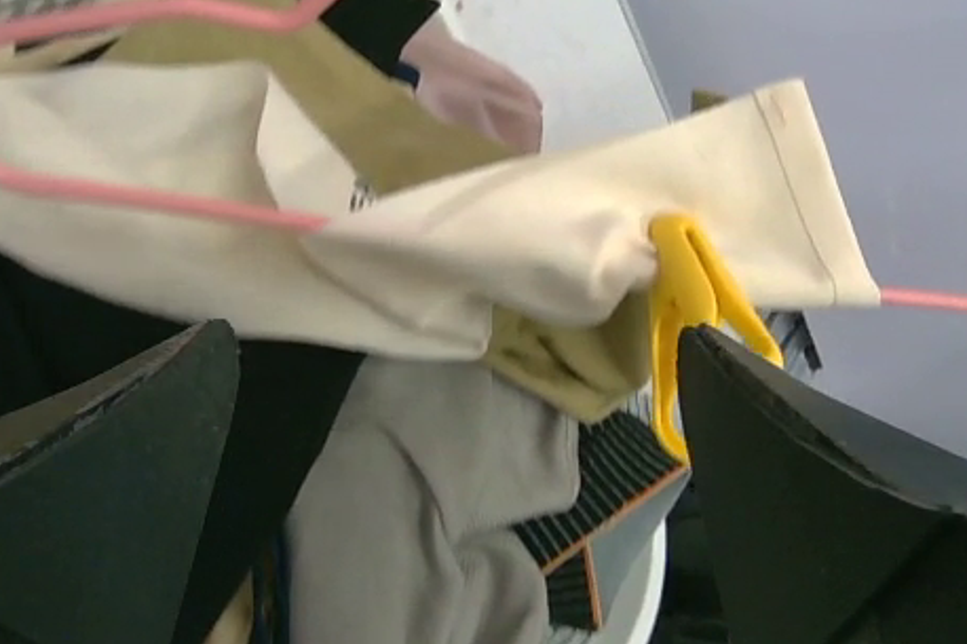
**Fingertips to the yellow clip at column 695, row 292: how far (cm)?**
About 5.8cm.

